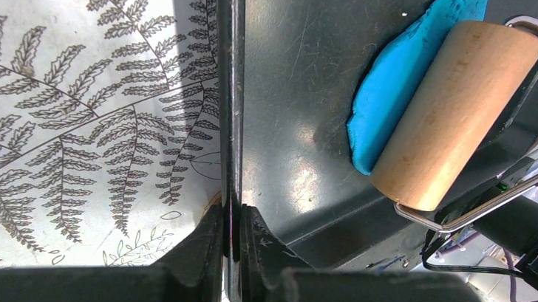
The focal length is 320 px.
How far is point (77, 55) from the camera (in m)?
0.088
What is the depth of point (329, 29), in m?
0.129
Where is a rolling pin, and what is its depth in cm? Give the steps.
Location: (490, 53)
Endpoints: (418, 87), (486, 133)
Size in pixels = √((486 − 418)² + (133 − 87)²) = 82 px
Actual size ≈ 4.1 cm
Depth = focal length × actual size / size in pixels = 320 × 4.1 / 82 = 16.0 cm
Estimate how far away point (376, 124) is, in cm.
17.7
